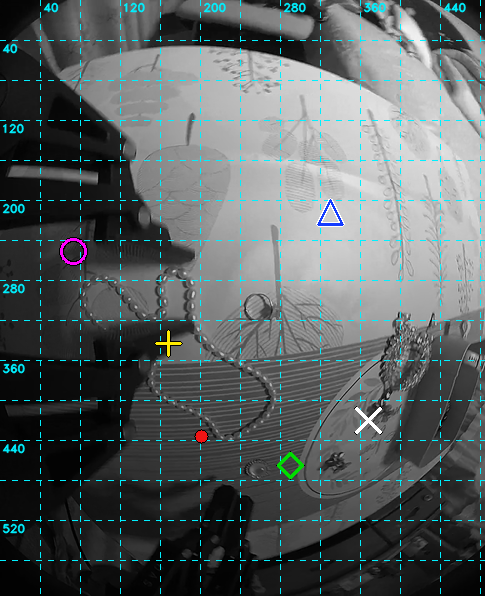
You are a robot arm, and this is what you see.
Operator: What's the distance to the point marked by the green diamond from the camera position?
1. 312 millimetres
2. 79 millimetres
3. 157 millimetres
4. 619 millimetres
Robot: 3. 157 millimetres
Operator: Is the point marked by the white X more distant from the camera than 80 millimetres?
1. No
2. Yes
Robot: 2. Yes
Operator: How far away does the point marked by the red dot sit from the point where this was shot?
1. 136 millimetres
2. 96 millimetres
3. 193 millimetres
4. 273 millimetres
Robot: 1. 136 millimetres
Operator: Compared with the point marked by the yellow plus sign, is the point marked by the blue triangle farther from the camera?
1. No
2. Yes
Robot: 2. Yes
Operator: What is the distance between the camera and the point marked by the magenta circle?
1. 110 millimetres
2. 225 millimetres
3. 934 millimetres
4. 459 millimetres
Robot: 1. 110 millimetres
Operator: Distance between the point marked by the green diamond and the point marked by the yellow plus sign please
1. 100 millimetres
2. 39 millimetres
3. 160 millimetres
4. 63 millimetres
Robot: 3. 160 millimetres
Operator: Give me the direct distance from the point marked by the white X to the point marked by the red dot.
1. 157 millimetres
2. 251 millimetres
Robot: 1. 157 millimetres
